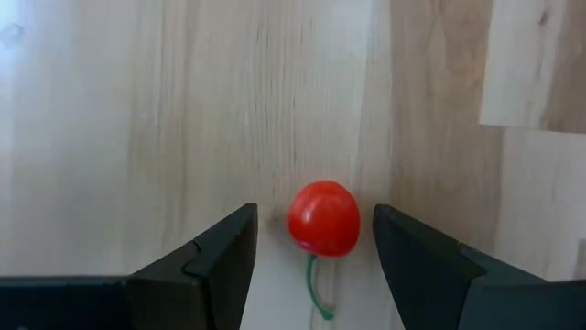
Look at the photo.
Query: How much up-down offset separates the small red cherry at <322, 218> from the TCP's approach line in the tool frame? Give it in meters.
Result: Up by 0.007 m.
